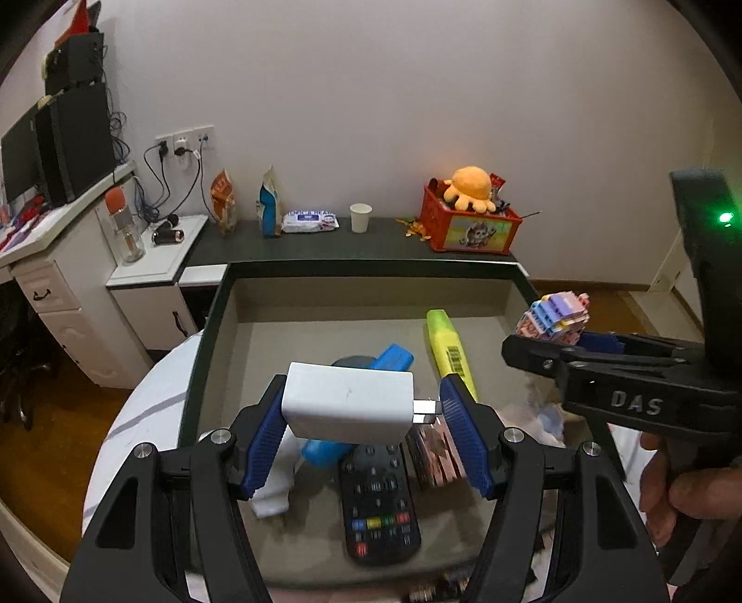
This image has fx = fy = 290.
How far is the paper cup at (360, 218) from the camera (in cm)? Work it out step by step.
Real span: about 10.9 cm
Edges: (360, 202), (360, 233)
Span in the image = 233 - 202 = 31 px
Distance from the camera = focal length * real span / span in the image = 290 * 10.9 / 31 = 102.0 cm
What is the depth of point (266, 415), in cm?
8.6
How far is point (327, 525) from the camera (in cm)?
14.1
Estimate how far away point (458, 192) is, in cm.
87.8
